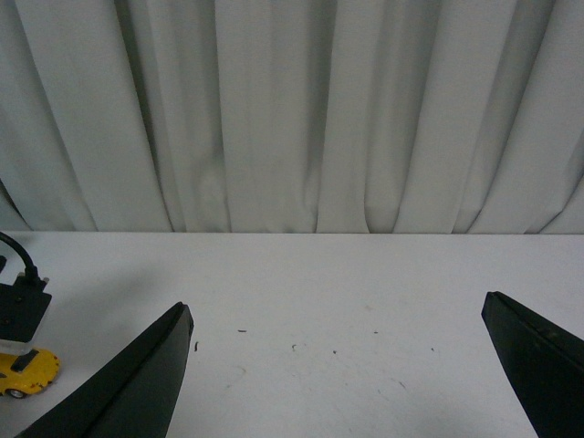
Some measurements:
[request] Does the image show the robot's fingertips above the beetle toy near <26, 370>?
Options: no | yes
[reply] yes
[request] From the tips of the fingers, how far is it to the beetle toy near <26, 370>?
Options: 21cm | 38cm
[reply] 38cm
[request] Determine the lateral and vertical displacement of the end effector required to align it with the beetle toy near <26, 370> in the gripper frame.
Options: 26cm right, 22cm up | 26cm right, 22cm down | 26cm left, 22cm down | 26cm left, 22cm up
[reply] 26cm left, 22cm down
